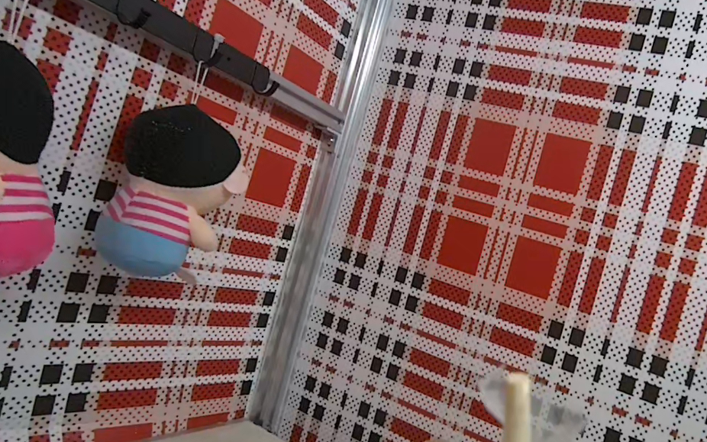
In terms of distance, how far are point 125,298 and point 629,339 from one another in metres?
0.627

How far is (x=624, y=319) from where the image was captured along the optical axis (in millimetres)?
595

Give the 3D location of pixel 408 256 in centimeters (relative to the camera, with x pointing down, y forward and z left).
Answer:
(5.2, 80.5, -8.8)

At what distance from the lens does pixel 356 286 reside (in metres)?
0.853

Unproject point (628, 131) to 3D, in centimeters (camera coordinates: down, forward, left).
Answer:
(-11.6, 62.9, -36.3)

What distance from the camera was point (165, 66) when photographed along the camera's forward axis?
690mm

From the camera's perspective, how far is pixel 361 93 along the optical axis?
2.927 feet

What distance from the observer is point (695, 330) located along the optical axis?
1.771 ft

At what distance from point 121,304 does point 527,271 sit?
20.01 inches

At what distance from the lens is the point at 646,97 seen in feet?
2.042

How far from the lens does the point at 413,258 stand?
798 millimetres

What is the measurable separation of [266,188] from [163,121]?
21.7 centimetres

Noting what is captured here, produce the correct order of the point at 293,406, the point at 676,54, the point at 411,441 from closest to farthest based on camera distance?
1. the point at 676,54
2. the point at 411,441
3. the point at 293,406

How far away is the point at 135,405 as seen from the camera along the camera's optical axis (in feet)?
2.495

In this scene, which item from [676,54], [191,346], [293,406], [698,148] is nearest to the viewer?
[698,148]

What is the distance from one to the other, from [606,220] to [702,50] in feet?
0.785

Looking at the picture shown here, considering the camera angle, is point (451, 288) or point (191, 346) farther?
point (191, 346)

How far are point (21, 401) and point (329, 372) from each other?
1.185 ft

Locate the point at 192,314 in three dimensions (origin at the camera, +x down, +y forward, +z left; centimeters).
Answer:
(12.4, 79.5, 20.5)

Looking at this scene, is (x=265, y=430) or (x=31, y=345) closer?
(x=31, y=345)

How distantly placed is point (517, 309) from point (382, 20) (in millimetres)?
494

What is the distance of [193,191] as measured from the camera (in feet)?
2.061

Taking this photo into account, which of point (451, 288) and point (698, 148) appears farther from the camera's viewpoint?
point (451, 288)
